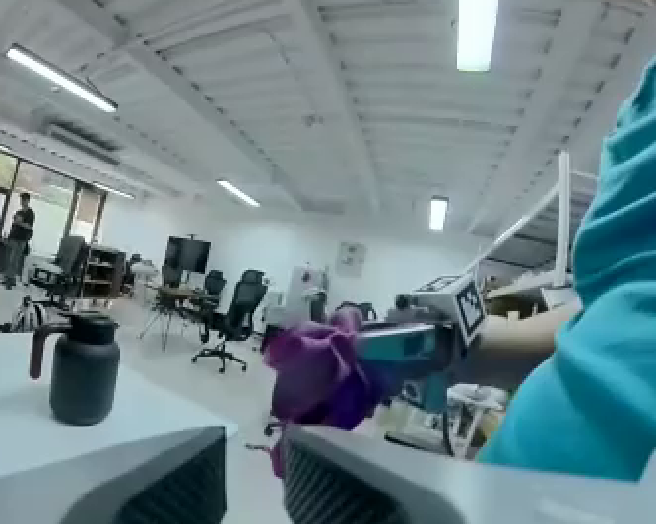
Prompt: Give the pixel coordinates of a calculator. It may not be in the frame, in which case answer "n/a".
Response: n/a

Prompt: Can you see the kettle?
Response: Yes.

